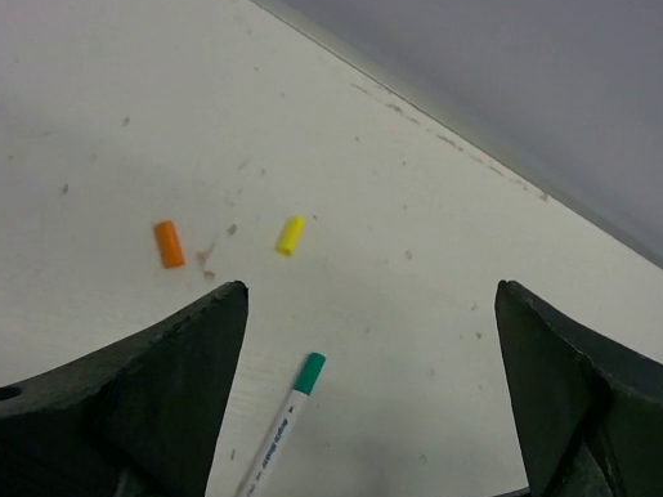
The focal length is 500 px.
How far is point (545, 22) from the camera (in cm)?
43.9
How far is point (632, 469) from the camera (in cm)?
6.8
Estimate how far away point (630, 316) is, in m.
0.662
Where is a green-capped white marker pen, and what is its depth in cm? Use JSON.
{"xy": [267, 459], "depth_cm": 33.4}
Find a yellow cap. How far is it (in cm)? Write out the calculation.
Pixel: (290, 236)
Edges: (282, 252), (300, 217)
Span in the image = √((300 − 282)² + (252 − 217)²) = 39 px
Actual span ≈ 3.1 cm
Depth = focal length × actual span ÷ span in the image = 500 × 3.1 ÷ 39 = 39.7 cm
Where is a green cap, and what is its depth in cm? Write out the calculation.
Pixel: (316, 361)
Edges: (300, 392), (318, 353)
Span in the image = √((318 − 300)² + (392 − 353)²) = 43 px
Actual span ≈ 3.0 cm
Depth = focal length × actual span ÷ span in the image = 500 × 3.0 ÷ 43 = 34.9 cm
